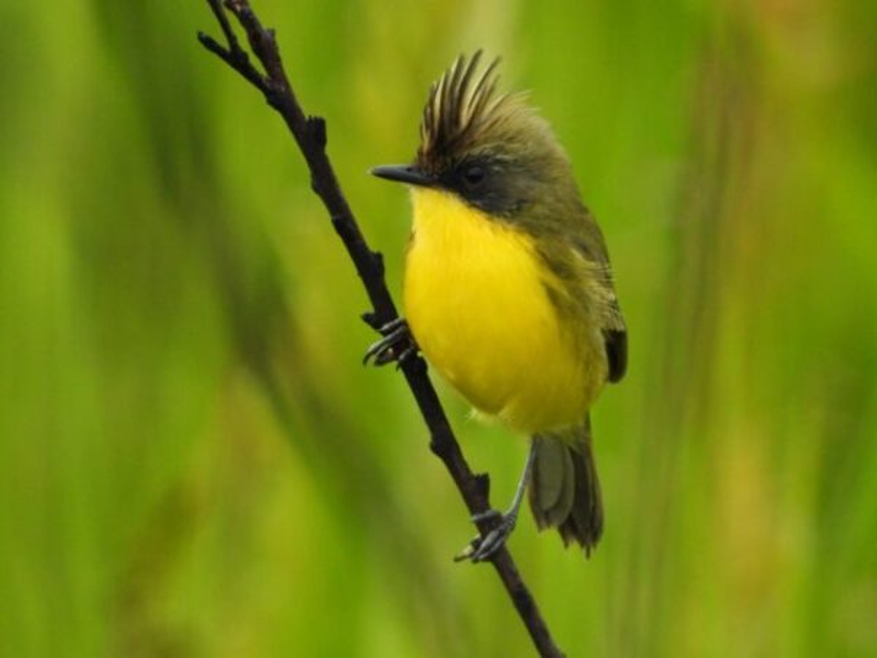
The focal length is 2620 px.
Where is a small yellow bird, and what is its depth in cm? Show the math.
Position in the image: (512, 293)
Edge pixels: (459, 60), (586, 551)
Apparent size = sqrt((586 - 459)^2 + (551 - 60)^2) = 507 px
Physical size ≈ 9.8 cm
Depth = focal length * physical size / apparent size = 2620 * 9.8 / 507 = 50.6 cm
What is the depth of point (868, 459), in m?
0.41
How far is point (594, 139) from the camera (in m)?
0.47
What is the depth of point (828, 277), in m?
0.45
